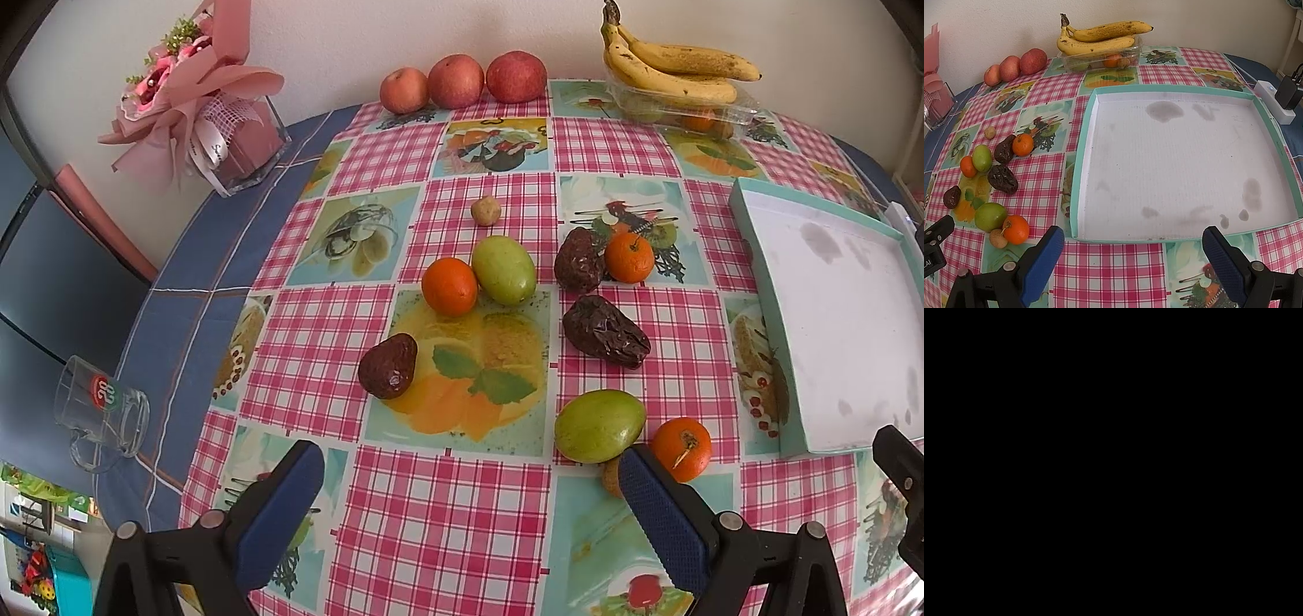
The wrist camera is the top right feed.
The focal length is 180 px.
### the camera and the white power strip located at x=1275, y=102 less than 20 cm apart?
No.

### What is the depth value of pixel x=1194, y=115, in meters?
0.271

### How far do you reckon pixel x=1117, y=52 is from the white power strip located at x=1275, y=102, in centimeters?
34.7

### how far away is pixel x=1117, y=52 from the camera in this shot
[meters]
0.347

